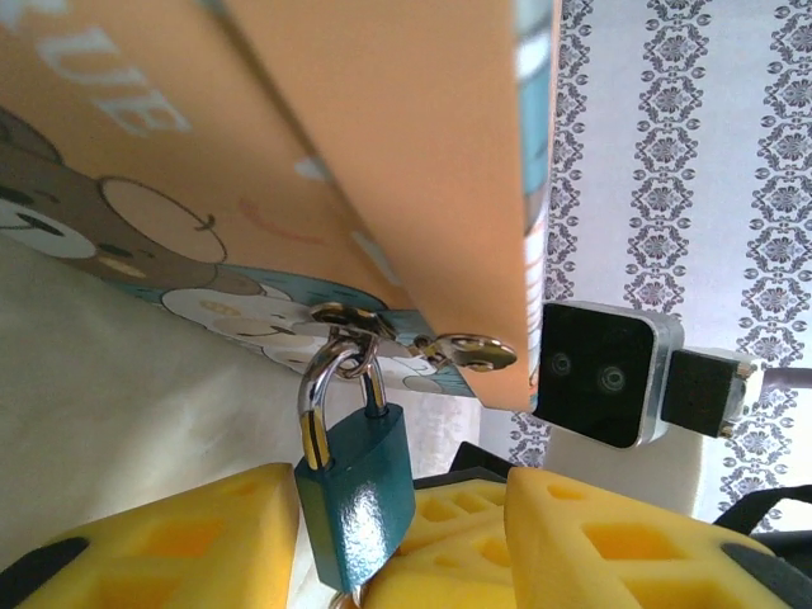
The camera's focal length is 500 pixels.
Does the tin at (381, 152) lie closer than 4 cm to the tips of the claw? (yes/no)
no

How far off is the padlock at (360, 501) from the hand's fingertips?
approx. 8 mm

